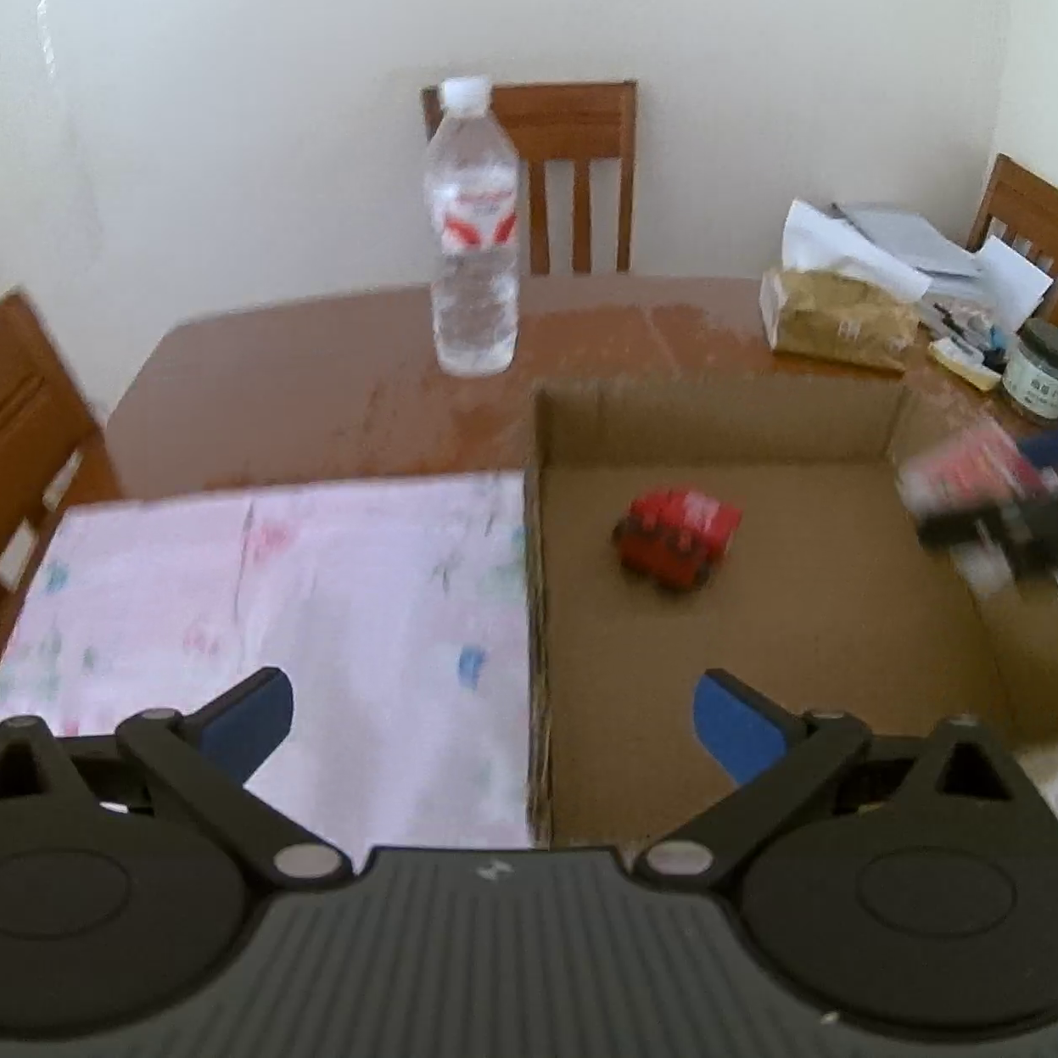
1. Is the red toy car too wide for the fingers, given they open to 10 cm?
no
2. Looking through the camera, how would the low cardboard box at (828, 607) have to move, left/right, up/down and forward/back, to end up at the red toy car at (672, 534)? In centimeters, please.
left 8.5, then up 3.7, then forward 0.2
